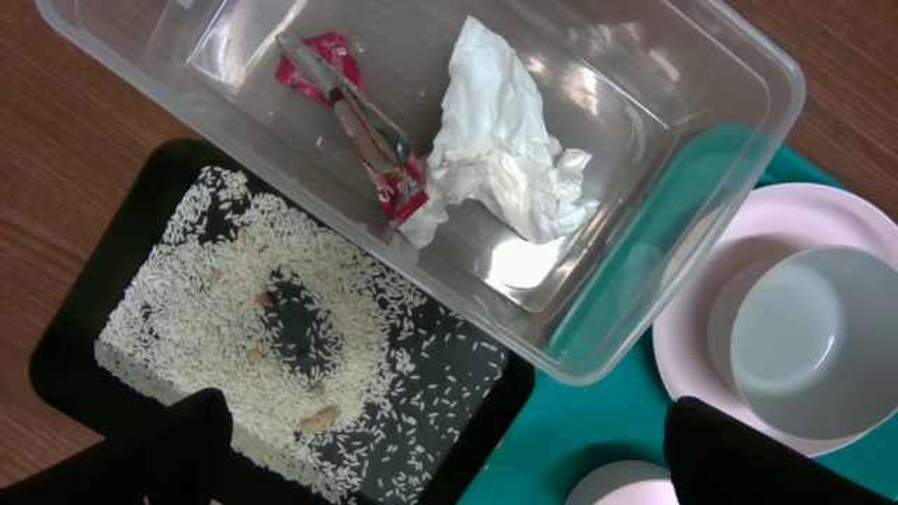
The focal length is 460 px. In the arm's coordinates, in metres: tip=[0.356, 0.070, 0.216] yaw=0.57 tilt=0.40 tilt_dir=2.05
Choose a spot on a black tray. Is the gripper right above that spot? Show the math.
Black tray: pixel (463, 407)
Spot straight below the gripper: (438, 310)
Offset right in the picture ~ 0.020 m
Offset up in the picture ~ -0.087 m
Picture right, in the arm's axes = (cos(yaw), sin(yaw)) = (cos(0.57), sin(0.57)) = (0.842, 0.540)
Picture up, in the arm's axes = (-sin(yaw), cos(yaw)) = (-0.540, 0.842)
Move = offset right * picture right + offset up * picture up = 0.020 * (0.842, 0.540) + (-0.087) * (-0.540, 0.842) = (0.064, -0.062) m
Goal = tip + move = (0.356, 0.070) + (0.064, -0.062) = (0.420, 0.008) m
Length of the move = sqrt(0.064**2 + (-0.062)**2) = 0.089 m
Lined up (within 0.02 m)? 0.089 >= 0.02, so no
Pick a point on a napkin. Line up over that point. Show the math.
Napkin: pixel (500, 140)
Spot straight below the gripper: (438, 310)
Offset right in the picture ~ 0.035 m
Offset up in the picture ~ 0.089 m
Picture right, in the arm's axes = (cos(yaw), sin(yaw)) = (cos(0.57), sin(0.57)) = (0.842, 0.540)
Picture up, in the arm's axes = (-sin(yaw), cos(yaw)) = (-0.540, 0.842)
Move = offset right * picture right + offset up * picture up = 0.035 * (0.842, 0.540) + 0.089 * (-0.540, 0.842) = (-0.019, 0.094) m
Goal = tip + move = (0.356, 0.070) + (-0.019, 0.094) = (0.337, 0.164) m
Length of the move = sqrt((-0.019)**2 + 0.094**2) = 0.096 m
Already lined up (within 0.02 m)? 0.096 >= 0.02, so no
